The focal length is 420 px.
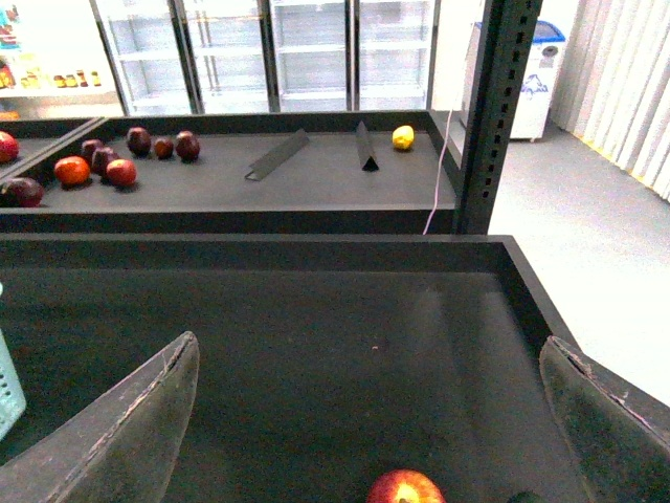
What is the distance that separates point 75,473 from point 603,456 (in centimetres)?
9.1

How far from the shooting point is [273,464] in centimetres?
49.5

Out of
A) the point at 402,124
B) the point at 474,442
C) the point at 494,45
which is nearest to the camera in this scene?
the point at 474,442

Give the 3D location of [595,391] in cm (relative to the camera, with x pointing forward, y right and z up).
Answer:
(8.0, 5.0, -2.6)

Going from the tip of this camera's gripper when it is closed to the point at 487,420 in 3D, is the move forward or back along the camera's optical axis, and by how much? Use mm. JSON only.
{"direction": "forward", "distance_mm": 437}

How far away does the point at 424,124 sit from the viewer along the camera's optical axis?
1476 mm

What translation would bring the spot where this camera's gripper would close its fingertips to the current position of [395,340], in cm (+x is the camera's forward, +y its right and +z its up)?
(55.9, 8.7, -11.0)

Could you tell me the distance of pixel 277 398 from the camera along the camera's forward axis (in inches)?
22.60

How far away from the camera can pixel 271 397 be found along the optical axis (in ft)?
1.884

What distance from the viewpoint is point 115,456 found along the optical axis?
0.067m

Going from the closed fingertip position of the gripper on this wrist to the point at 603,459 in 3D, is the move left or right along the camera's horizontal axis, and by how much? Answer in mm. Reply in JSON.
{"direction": "right", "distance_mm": 44}

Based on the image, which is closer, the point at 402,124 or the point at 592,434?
the point at 592,434

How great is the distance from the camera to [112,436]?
67 millimetres

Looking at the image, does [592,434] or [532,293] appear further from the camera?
[532,293]

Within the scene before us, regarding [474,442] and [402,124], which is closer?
[474,442]

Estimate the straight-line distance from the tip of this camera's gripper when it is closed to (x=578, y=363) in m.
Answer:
0.045

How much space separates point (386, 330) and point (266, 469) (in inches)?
11.13

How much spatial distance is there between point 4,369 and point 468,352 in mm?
608

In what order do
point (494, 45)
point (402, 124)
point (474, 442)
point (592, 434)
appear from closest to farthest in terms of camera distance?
point (592, 434), point (474, 442), point (494, 45), point (402, 124)

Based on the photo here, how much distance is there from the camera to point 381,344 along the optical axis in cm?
65.4

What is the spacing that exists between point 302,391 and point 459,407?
214 mm

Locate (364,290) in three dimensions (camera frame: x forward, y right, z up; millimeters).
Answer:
(763, 54, -63)

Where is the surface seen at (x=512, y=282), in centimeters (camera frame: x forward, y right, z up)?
(71.1, 30.3, -4.4)

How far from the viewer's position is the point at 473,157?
0.739 metres

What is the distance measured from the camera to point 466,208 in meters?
0.790

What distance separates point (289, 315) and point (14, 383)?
0.379 metres

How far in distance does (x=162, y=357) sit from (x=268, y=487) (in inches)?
18.10
